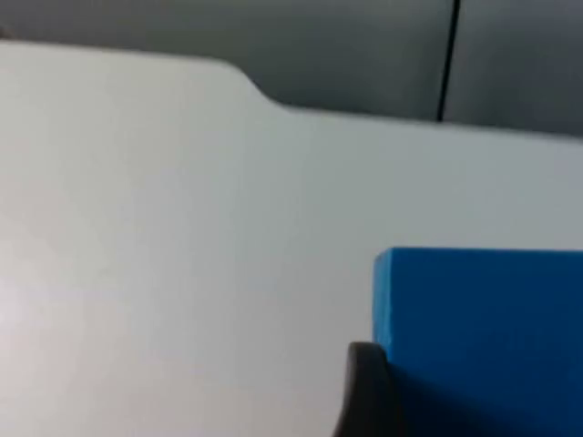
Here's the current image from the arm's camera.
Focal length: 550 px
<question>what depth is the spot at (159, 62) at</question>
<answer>42.2 centimeters.</answer>
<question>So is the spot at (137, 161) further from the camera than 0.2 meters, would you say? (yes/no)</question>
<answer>Yes.</answer>
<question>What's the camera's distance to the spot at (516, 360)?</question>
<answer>11.0 centimeters.</answer>
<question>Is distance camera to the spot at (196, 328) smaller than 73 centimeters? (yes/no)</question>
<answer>Yes.</answer>
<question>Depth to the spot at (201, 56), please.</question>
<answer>48.4 centimeters.</answer>
